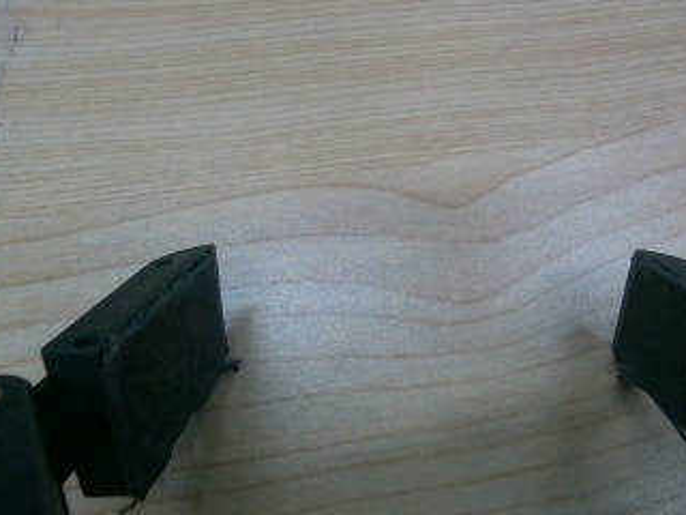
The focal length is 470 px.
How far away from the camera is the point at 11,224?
123 mm

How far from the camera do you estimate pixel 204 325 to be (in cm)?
8.5

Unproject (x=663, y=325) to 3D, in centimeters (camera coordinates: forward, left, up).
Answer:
(6.9, -5.1, -1.1)

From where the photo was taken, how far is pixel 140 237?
0.391ft

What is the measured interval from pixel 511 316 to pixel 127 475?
7.9 centimetres

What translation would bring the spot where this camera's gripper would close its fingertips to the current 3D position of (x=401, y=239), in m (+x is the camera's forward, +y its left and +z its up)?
(0.001, 0.004, 0.012)

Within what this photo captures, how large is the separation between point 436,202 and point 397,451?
0.06 m

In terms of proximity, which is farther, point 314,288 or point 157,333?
point 314,288

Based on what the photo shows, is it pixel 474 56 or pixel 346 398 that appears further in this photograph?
pixel 474 56

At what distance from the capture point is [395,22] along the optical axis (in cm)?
14.8

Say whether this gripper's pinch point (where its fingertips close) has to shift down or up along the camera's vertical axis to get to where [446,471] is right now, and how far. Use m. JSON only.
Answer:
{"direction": "down", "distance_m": 0.035}

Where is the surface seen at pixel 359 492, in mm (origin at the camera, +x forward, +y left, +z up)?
(90, -3, -46)

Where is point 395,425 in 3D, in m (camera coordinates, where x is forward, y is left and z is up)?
(0.095, -0.011, -0.035)

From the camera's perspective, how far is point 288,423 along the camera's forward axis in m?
0.10

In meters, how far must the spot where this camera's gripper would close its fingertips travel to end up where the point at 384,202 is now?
0.02

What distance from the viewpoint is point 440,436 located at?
0.307 feet

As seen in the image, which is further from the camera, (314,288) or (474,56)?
(474,56)

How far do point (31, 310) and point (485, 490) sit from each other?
10.8cm

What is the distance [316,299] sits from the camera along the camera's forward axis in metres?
0.11

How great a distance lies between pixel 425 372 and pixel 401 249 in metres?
0.03

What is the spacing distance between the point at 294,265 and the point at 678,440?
9.0cm

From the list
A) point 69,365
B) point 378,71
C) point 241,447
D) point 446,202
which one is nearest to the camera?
point 69,365

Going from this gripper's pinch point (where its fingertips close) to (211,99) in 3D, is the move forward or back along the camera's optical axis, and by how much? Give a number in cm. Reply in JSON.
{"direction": "forward", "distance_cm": 2.5}

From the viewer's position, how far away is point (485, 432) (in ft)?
0.30

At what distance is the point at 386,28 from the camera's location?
0.481ft

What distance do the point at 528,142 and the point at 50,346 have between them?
0.12 metres

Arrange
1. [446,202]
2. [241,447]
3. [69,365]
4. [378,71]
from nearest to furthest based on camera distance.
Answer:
[69,365] < [241,447] < [446,202] < [378,71]
